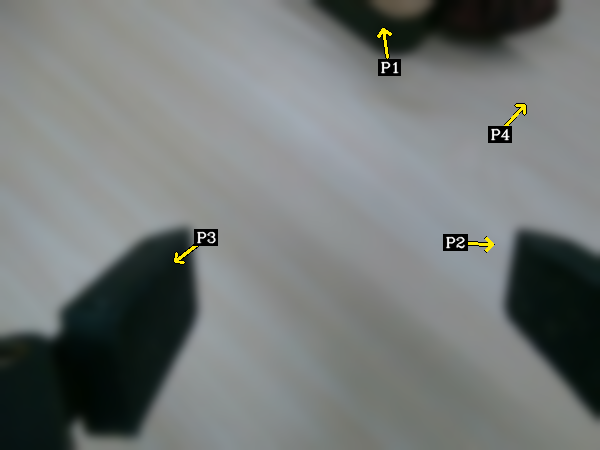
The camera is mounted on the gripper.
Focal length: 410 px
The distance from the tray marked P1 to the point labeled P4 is 9.0 centimeters.
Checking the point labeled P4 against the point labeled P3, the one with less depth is the point labeled P3.
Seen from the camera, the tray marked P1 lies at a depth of 21.7 centimeters.
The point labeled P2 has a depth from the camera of 20.4 centimeters.
